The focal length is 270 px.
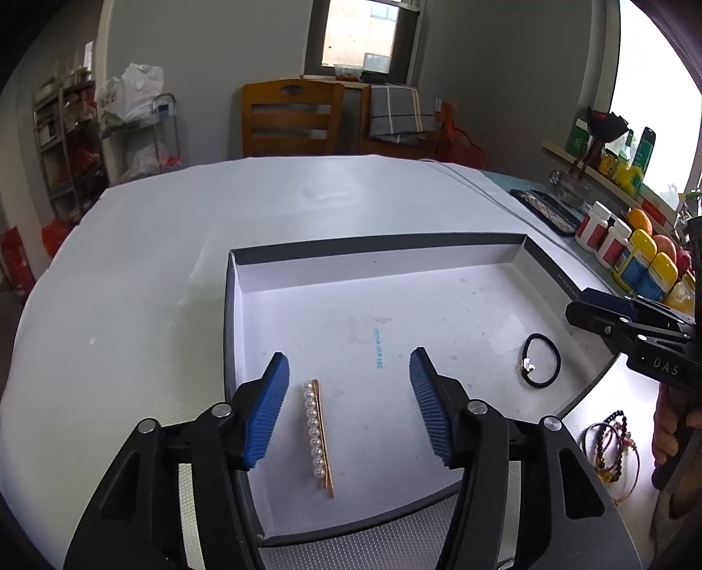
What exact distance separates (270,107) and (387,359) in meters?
1.138

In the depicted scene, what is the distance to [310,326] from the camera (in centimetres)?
18.2

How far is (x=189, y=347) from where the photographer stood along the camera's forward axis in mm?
158

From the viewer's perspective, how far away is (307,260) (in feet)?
0.635

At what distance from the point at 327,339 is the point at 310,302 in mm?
34

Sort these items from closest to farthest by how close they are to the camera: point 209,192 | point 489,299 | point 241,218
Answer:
point 489,299, point 241,218, point 209,192

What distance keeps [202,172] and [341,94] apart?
2.565 ft

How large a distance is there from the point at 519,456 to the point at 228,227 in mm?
296

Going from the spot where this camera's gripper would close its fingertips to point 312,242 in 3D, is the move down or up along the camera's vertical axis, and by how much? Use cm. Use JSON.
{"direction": "up", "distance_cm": 6.8}

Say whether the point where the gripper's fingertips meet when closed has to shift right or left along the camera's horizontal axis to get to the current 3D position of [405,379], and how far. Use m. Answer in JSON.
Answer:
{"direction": "right", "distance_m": 0.034}

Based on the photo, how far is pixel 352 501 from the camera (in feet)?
0.344

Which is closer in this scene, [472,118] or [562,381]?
[562,381]

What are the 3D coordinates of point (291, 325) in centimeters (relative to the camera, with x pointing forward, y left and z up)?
(18.0, 4.1, -2.5)

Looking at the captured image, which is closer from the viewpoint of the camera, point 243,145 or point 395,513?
point 395,513

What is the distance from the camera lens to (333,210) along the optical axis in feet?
1.009

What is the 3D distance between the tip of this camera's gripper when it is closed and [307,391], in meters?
0.036

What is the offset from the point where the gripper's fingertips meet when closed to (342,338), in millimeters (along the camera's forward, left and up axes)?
(48, 5, 3)

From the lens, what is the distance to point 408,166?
1.540ft

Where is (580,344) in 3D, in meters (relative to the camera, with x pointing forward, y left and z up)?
(0.193, -0.228, -0.054)

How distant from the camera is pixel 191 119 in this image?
0.813m

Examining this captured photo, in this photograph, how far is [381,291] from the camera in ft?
0.703

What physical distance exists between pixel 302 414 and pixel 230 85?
1.195 metres

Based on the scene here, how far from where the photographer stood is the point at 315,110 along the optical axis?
947mm

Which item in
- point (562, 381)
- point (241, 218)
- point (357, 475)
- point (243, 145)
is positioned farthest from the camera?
point (243, 145)

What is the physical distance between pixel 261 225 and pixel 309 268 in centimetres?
10.8

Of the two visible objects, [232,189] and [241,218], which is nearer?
[241,218]

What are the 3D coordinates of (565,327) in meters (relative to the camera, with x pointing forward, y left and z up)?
(0.210, -0.219, -0.038)
